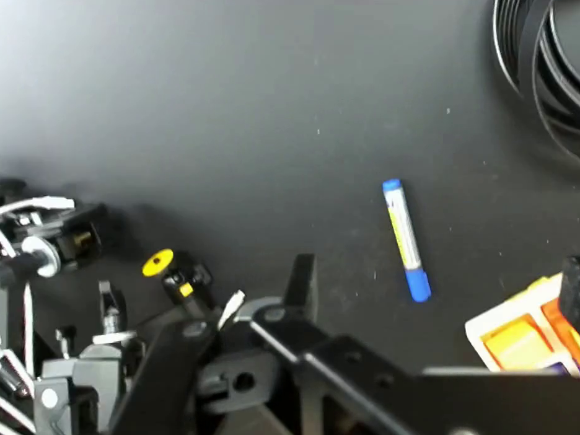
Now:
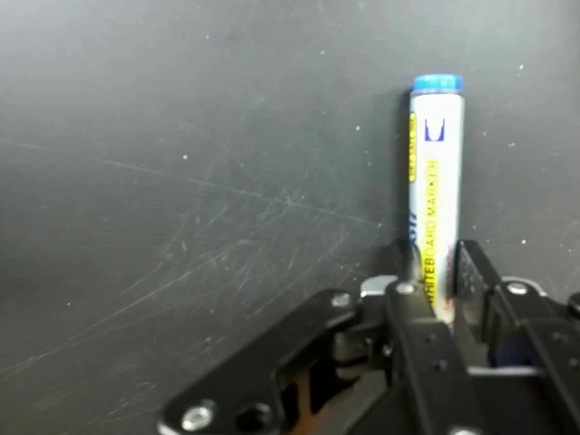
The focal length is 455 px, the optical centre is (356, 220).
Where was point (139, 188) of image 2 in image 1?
[296, 234]
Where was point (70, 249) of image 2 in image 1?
[279, 259]
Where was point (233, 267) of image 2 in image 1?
[335, 255]
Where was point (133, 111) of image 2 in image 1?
[288, 209]
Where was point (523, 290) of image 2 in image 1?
on the gripper
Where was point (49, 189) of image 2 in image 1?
[268, 241]
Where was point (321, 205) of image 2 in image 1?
[362, 226]
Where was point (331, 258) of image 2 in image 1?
[370, 245]
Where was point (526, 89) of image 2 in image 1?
[430, 166]
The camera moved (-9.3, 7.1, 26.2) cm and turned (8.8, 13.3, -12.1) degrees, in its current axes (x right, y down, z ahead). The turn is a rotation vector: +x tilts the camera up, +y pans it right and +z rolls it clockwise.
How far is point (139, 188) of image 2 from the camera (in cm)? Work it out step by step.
Match in image 1: (296, 234)
Lens distortion: small
Corrected for the turn = (296, 234) rotated by (-8.8, -13.3, 12.1) degrees = (172, 282)
Disparity in y = 282 - 188 = 94 px
Pixels from centre = 282 - 220 = 62 px
Depth = (focal length × move down - pixels from centre × move ahead) / disparity = (455 × 7.1 - 62 × 26.2) / 94 = (3230.5 - 1624.4) / 94 = 1606.1 / 94 = 17.1 cm
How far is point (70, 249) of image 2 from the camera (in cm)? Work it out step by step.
Match in image 1: (279, 259)
Lens distortion: small
Corrected for the turn = (279, 259) rotated by (-8.8, -13.3, 12.1) degrees = (146, 305)
Disparity in x = 146 - 70 = 76 px
Pixels from centre = 146 - 356 = -210 px
Depth = (focal length × move right - pixels from centre × move ahead) / disparity = (455 × (-9.3) - (-210) × 26.2) / 76 = (-4231.5 - (-5502)) / 76 = 1270.5 / 76 = 16.7 cm
